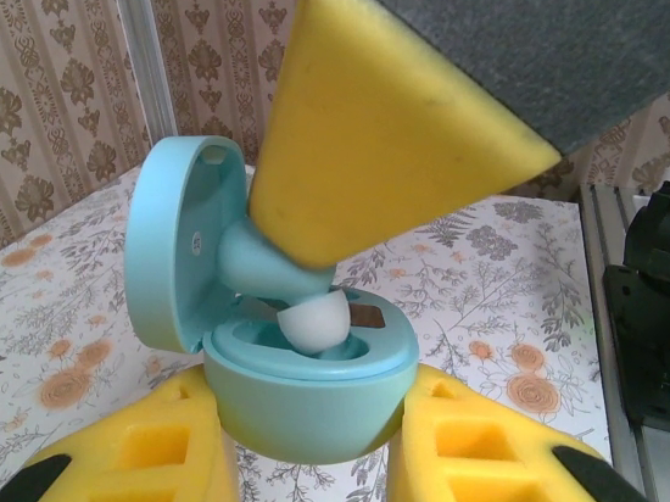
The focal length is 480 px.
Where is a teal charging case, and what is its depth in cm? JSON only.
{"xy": [271, 396], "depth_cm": 7.4}
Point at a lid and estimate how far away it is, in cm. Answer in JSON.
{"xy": [182, 165], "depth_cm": 7.3}
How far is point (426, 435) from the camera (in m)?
0.065
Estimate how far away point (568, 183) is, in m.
0.685
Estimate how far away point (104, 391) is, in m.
0.416
